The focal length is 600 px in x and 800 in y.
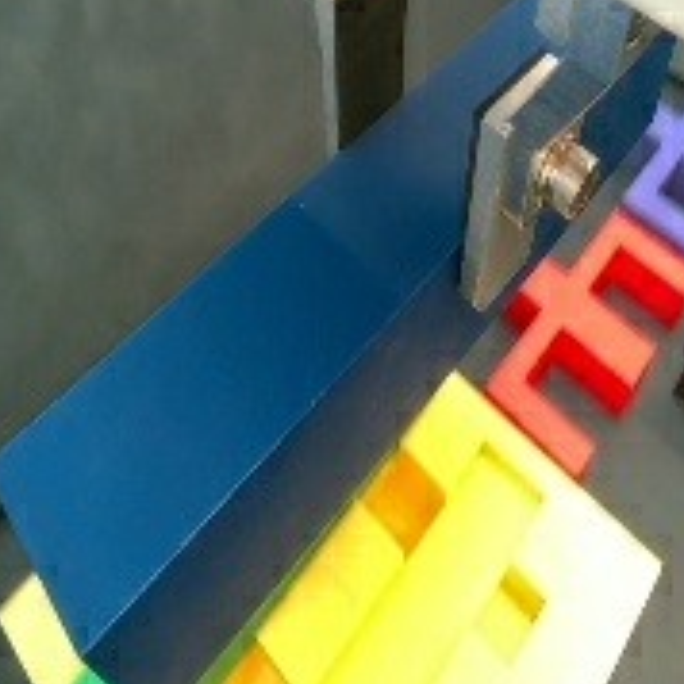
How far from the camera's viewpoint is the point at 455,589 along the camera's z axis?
0.30 meters

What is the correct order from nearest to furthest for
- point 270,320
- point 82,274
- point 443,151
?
point 270,320, point 443,151, point 82,274

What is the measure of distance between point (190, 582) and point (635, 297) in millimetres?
387

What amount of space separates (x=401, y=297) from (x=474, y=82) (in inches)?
2.73

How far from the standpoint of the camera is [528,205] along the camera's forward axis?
126mm

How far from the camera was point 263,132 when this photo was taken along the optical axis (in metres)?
0.45

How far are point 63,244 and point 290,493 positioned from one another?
1.013 feet

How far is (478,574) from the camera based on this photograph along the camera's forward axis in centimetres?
30.2

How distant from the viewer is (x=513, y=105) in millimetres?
121

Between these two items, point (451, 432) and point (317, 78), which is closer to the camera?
point (451, 432)

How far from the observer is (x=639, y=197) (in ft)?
1.39

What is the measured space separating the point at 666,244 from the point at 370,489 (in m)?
0.26

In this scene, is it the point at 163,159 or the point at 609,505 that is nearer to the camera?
the point at 609,505

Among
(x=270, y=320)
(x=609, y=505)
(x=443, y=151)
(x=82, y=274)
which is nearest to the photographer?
(x=270, y=320)

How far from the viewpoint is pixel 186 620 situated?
0.417 feet

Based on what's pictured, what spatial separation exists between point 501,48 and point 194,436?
0.436 feet

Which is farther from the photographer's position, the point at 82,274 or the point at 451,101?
the point at 82,274

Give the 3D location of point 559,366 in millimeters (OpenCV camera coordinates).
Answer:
(146, 13, 397)

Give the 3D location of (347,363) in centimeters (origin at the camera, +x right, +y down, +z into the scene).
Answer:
(0.1, 0.3, 13.3)

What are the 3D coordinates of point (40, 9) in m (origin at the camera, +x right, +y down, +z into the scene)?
(-0.186, -0.154, 0.378)

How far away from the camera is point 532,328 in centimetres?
38.1

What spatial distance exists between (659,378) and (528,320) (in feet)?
0.30

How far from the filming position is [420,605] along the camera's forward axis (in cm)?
29.7
